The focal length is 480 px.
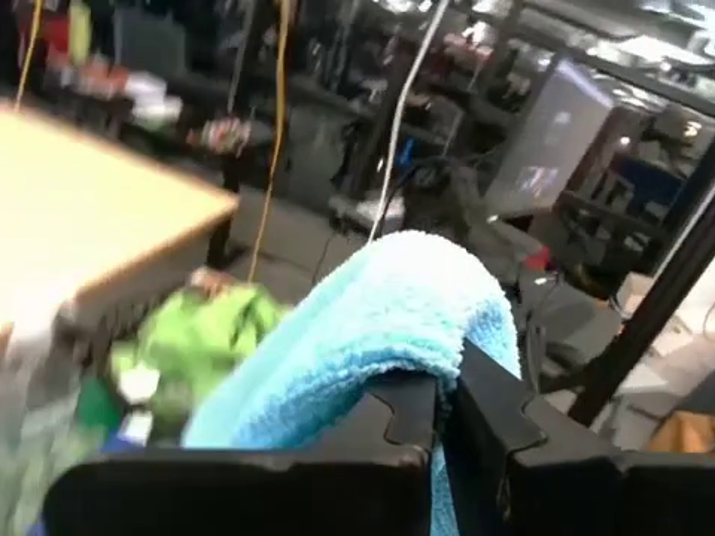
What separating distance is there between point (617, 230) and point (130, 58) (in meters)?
3.320

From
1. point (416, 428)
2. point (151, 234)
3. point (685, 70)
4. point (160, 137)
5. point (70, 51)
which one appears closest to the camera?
point (416, 428)

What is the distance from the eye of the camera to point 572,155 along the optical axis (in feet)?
4.192

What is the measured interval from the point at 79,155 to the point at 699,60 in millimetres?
3433

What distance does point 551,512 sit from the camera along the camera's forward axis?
0.158 ft

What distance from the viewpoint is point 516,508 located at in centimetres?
5.8

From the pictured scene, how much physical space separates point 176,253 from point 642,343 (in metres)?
0.941

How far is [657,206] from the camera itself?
3.196 m

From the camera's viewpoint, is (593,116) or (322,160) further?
(322,160)

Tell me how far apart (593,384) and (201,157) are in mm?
1843

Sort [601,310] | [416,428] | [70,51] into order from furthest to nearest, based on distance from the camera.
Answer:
[70,51], [601,310], [416,428]

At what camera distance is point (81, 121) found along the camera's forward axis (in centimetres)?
218.2

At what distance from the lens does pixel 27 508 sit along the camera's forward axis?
1.334ft

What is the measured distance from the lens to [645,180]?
3182mm

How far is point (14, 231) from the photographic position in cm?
93.1

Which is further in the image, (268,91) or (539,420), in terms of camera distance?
(268,91)

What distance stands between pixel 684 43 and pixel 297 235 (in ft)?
8.944

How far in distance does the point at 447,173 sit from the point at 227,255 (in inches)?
89.78

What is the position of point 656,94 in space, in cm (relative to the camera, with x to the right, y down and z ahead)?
(194.3, -113.1, 300.9)

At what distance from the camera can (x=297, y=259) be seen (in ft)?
9.551

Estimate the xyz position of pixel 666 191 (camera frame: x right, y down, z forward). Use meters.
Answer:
(2.113, -0.525, 3.154)

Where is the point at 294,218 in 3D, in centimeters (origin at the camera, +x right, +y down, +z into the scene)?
(-42.3, -33.6, 329.8)

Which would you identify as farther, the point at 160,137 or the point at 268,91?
the point at 268,91
